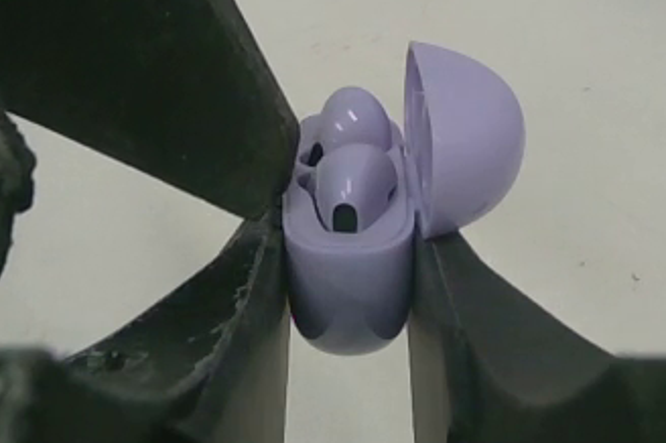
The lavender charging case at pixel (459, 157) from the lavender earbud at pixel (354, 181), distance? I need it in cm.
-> 1.9 centimetres
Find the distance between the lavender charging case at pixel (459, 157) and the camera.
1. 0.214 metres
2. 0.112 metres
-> 2
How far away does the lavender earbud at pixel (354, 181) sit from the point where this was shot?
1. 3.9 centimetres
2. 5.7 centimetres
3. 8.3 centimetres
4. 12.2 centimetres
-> 4
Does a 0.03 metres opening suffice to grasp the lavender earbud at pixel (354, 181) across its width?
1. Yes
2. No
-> 1
